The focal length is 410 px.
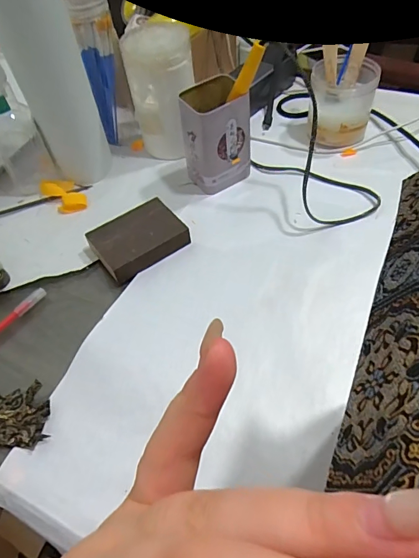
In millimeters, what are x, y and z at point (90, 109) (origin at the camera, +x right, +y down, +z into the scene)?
(-150, -214, 521)

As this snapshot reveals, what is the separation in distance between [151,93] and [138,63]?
0.04 meters

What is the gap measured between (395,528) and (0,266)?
477mm

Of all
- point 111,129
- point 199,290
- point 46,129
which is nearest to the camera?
point 199,290

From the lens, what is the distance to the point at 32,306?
0.45 m

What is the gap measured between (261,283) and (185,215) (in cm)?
13.9

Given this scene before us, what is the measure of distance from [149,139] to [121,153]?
0.05m

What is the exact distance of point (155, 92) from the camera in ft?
1.66

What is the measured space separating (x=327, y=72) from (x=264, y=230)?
9.40 inches

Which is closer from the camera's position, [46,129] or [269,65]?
[46,129]

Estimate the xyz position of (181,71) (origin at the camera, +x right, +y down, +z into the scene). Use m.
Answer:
(-0.034, -0.252, 0.502)

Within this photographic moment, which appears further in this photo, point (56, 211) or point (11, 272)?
point (56, 211)

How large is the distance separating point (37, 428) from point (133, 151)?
1.298 feet

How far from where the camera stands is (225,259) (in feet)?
1.53

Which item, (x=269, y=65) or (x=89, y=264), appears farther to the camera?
(x=269, y=65)

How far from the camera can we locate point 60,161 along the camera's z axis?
1.795ft

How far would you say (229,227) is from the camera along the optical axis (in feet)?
1.63

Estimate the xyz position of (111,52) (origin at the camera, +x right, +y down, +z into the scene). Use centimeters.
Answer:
(-12.5, -28.9, 52.9)

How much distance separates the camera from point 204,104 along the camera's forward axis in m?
0.50

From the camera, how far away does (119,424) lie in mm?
360

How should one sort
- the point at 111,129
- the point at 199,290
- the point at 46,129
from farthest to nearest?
the point at 111,129 > the point at 46,129 > the point at 199,290

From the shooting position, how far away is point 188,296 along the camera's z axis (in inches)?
17.30

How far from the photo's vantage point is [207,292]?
44.2cm
